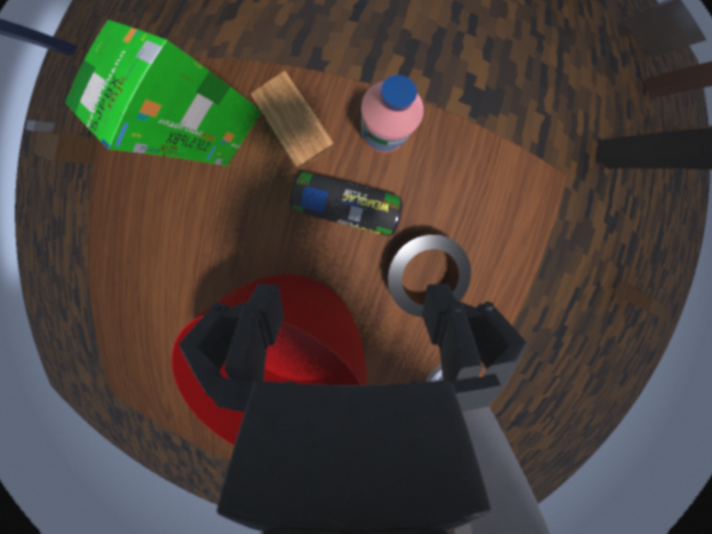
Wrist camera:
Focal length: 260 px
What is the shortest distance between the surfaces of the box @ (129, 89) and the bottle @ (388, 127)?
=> Around 14.6 cm
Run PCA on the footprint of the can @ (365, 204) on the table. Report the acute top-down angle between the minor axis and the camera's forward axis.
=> Around 15°
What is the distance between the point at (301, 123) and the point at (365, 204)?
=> Around 13.3 cm
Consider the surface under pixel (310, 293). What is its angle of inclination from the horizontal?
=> Around 85°
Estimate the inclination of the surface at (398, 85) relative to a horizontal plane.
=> Around 0°
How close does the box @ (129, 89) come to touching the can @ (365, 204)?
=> Around 10.8 cm
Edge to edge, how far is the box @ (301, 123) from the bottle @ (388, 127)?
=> Around 3.8 cm
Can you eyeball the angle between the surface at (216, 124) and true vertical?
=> Around 0°
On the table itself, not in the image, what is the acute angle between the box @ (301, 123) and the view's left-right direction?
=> Around 58°
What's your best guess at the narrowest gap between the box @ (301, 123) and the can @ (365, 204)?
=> Around 0.8 cm
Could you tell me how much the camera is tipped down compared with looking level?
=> Around 74°
